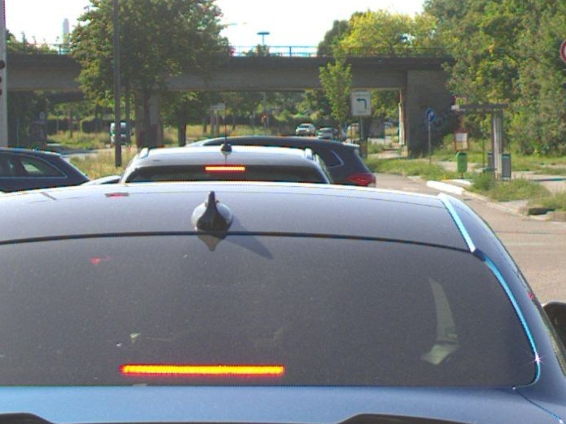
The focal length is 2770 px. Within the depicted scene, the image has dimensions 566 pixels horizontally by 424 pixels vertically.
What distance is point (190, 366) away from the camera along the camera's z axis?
4669mm

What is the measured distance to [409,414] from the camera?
488cm

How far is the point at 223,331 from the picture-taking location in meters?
4.80

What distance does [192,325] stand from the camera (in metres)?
4.70

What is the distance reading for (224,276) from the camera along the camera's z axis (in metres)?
4.90

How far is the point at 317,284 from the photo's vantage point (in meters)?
5.23

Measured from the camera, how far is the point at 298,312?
5115 mm
